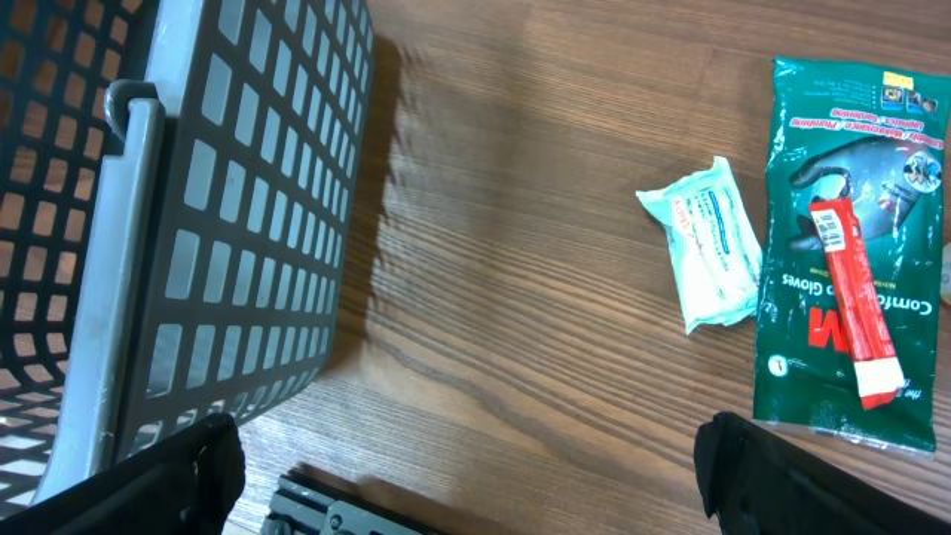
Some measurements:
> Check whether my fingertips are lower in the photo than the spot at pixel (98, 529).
No.
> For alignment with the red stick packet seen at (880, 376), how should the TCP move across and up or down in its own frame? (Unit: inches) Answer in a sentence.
The sideways and vertical offset from the gripper's axis to the red stick packet seen at (880, 376) is 11.5 in to the right and 5.9 in down.
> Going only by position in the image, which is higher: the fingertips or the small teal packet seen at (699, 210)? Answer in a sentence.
In the image, the small teal packet seen at (699, 210) appears higher than the fingertips.
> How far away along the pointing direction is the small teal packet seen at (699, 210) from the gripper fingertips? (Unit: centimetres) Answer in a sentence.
Along where the gripper points, the separation between its tips and the small teal packet seen at (699, 210) is 27.5 cm.
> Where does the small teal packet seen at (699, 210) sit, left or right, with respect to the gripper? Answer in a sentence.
To grasp the small teal packet seen at (699, 210), the jaws have to slide right.
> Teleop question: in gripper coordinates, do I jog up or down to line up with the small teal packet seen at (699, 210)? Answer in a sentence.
In the gripper's own frame, pointing straight at the small teal packet seen at (699, 210) requires the gripper to move down.
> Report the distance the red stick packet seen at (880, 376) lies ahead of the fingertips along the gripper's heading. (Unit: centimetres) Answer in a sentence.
The forward offset of the red stick packet seen at (880, 376) from the gripper's fingertips along the tool axis is 20.4 cm.
